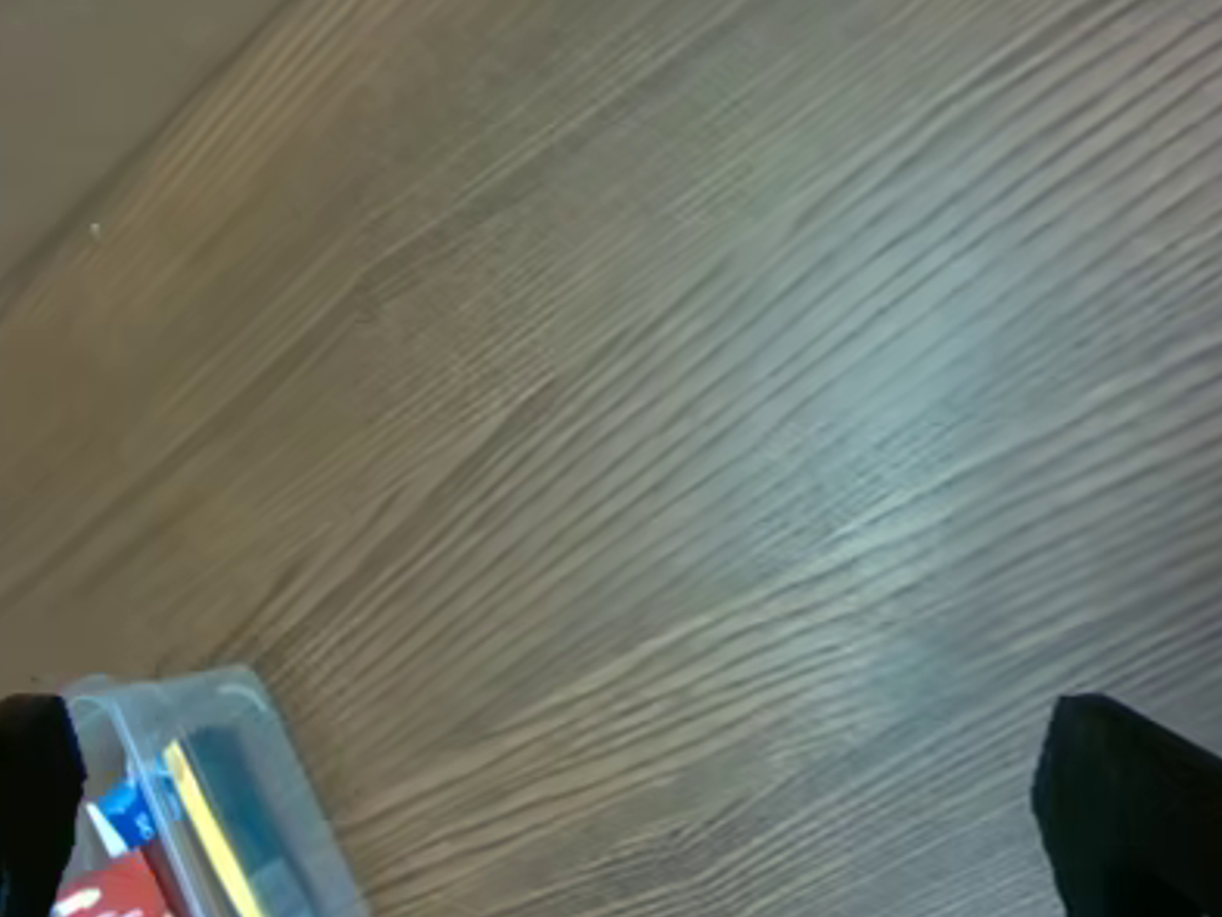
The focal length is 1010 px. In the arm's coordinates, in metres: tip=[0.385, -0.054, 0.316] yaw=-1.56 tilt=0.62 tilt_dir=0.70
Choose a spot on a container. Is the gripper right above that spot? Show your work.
Container: pixel (185, 741)
Going straight down, the gripper lands at: (897, 503)
Offset right in the picture ~ -0.305 m
Offset up in the picture ~ -0.117 m
Picture right, in the arm's axes = (cos(yaw), sin(yaw)) = (cos(-1.56), sin(-1.56)) = (0.011, -1.000)
Picture up, in the arm's axes = (-sin(yaw), cos(yaw)) = (1.000, 0.011)
Move = offset right * picture right + offset up * picture up = -0.305 * (0.011, -1.000) + (-0.117) * (1.000, 0.011) = (-0.120, 0.304) m
New position = tip + move = (0.385, -0.054) + (-0.120, 0.304) = (0.265, 0.250) m
Length of the move = sqrt((-0.120)**2 + 0.304**2) = 0.327 m
Lined up (within 0.02 m)? 0.327 >= 0.02, so no
